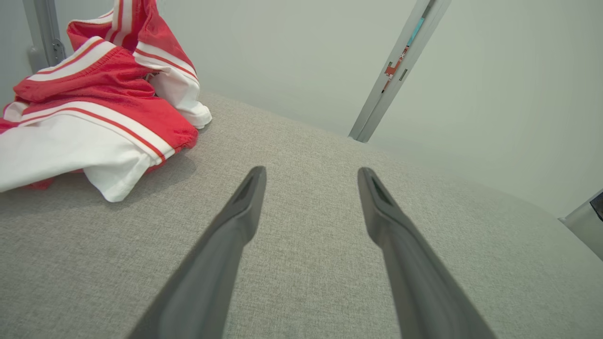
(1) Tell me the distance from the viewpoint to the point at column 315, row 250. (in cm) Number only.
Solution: 22.7
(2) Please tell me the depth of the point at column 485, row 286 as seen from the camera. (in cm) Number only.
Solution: 25.9
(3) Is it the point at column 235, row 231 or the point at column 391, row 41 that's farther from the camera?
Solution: point at column 391, row 41
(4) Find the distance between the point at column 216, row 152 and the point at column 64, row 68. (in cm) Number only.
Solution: 16.2
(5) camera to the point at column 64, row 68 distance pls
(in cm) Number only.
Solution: 20.1
